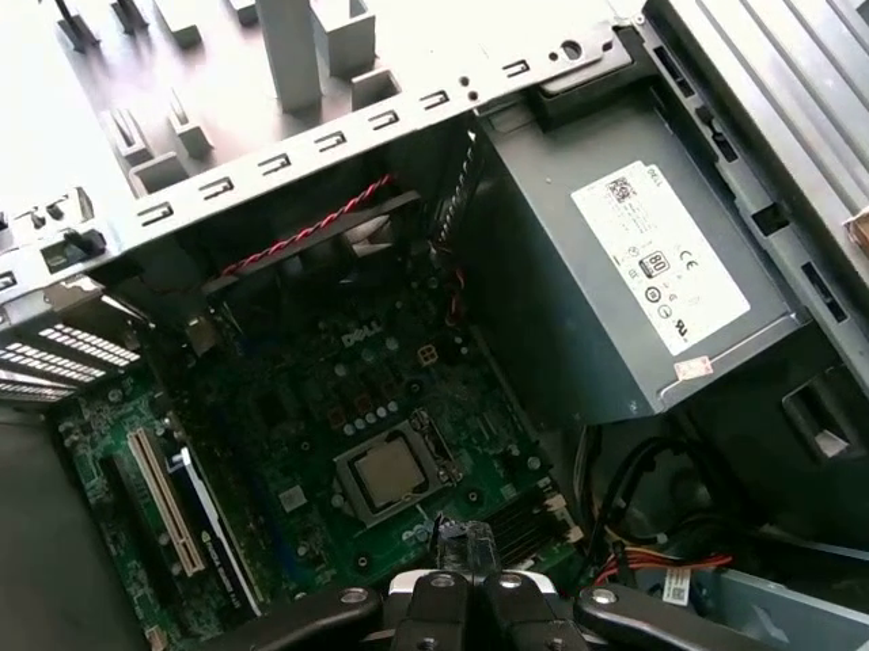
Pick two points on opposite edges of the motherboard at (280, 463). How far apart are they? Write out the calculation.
True size: about 25.3 cm
Edge pixels: (93, 508), (518, 407)
Size in the image = sqrt((518 - 93)^2 + (508 - 407)^2) = 437 px
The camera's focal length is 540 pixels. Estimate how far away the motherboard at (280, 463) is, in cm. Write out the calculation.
Depth = focal length * true size / size in the image = 540 * 25.3 / 437 = 31.3 cm
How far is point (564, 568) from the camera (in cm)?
31.5
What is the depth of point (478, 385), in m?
0.344
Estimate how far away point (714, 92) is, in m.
0.228
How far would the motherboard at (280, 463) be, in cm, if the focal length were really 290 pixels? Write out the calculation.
Depth = focal length * true size / size in the image = 290 * 25.3 / 437 = 16.8 cm
